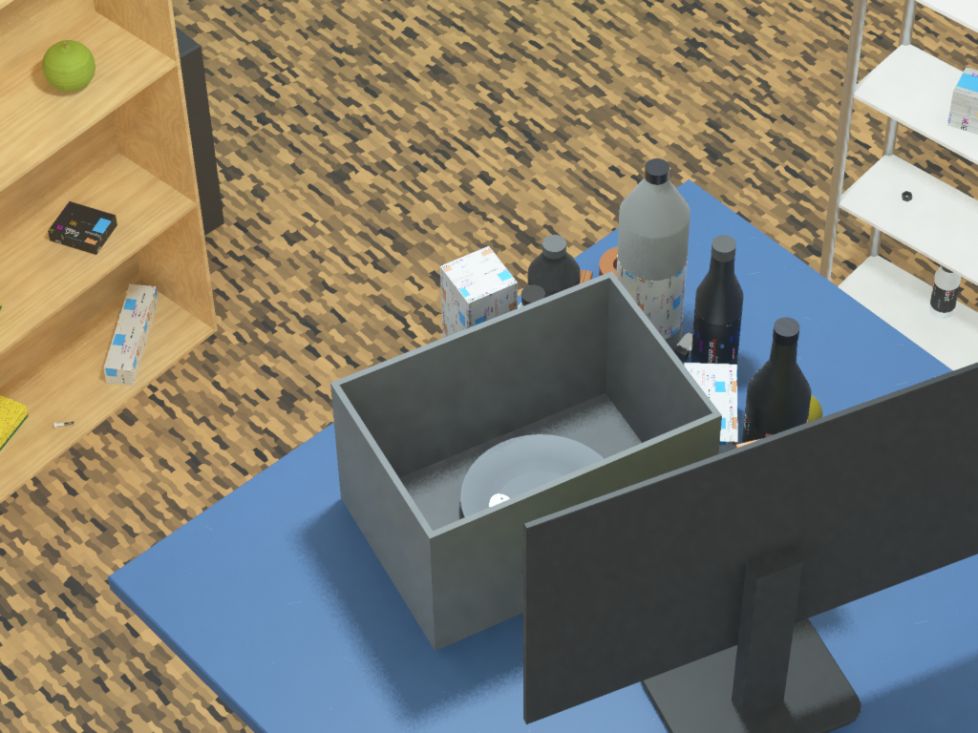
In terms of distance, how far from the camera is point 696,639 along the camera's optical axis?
2.787 metres

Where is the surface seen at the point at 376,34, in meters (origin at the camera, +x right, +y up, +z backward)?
(-0.217, 0.641, -4.867)

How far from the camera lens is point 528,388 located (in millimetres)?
3145

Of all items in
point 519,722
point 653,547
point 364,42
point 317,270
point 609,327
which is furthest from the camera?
point 364,42

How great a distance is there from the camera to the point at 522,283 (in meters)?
4.432

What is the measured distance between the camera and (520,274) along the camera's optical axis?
14.590ft

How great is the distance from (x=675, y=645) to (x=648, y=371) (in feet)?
1.363

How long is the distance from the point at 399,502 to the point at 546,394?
0.367 meters

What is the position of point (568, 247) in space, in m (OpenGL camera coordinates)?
(0.142, 0.212, -4.488)

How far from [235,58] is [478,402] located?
1.887 meters

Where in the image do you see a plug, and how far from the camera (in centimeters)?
[684,346], 326.6 centimeters

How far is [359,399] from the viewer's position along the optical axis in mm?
2997

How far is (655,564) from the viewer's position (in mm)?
2642

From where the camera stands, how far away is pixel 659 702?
2913mm

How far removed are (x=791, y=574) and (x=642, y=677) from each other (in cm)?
21.2

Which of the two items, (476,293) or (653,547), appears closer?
(653,547)

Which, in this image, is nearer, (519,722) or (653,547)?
(653,547)

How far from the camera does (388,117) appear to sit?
185.59 inches

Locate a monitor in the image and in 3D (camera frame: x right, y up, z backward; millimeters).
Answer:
(750, 565), at (281, -214, -2707)
